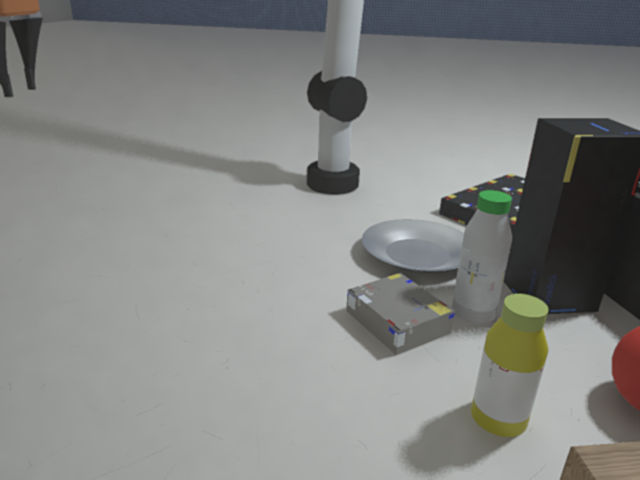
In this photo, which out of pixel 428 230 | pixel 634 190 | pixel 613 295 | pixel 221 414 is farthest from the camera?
pixel 428 230

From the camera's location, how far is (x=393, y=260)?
0.65m

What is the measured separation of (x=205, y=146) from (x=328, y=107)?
38.1 cm

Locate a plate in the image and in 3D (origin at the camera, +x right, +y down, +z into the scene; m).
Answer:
(415, 244), at (0.126, 0.006, 0.689)

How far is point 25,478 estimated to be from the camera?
35.8cm

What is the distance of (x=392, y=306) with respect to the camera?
1.679ft

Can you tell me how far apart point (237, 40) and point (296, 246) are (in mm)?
2554

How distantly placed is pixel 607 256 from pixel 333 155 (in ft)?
1.43

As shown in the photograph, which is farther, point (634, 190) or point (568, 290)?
point (568, 290)

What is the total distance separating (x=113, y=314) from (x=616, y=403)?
47.5 cm

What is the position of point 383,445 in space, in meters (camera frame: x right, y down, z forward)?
(0.048, 0.155, 0.393)

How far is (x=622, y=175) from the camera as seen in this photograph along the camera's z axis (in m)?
0.49

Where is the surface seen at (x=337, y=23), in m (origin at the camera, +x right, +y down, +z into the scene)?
(0.025, -0.314, 0.755)

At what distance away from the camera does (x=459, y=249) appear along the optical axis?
66.5 cm

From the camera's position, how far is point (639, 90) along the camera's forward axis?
6.030 feet

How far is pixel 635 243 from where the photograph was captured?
550 millimetres

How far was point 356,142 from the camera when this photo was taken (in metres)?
1.13
